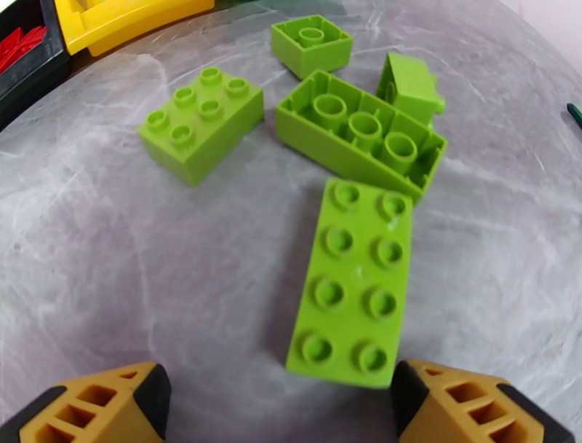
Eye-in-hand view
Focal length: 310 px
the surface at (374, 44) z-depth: 166 mm
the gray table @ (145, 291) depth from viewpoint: 105 mm
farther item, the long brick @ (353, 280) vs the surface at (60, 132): the surface at (60, 132)
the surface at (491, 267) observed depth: 108 mm
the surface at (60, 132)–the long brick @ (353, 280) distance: 178 mm
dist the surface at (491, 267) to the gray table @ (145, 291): 143 mm
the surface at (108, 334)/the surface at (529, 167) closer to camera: the surface at (108, 334)
